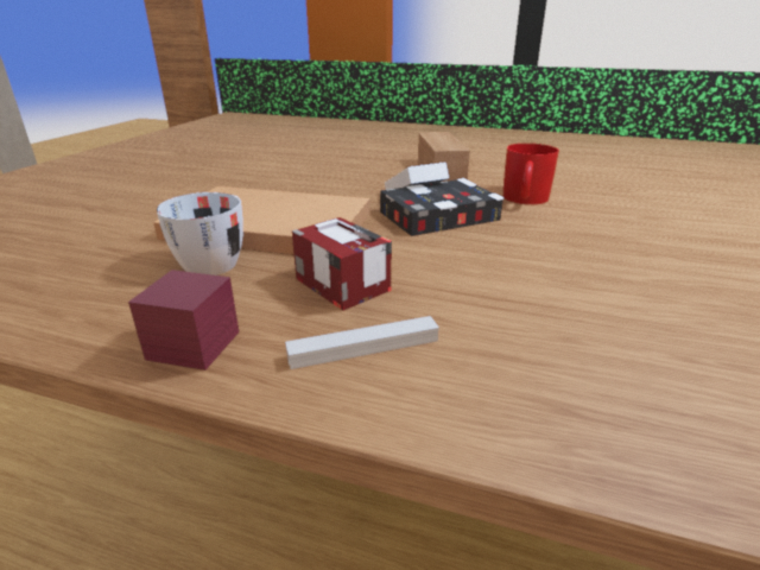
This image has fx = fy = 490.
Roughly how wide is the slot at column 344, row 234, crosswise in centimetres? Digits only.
2.9
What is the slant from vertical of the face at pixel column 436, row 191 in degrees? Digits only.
90
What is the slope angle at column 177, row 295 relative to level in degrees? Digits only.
0
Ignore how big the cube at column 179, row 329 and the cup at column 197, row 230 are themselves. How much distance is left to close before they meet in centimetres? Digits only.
7.6
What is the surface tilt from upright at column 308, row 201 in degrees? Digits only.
90
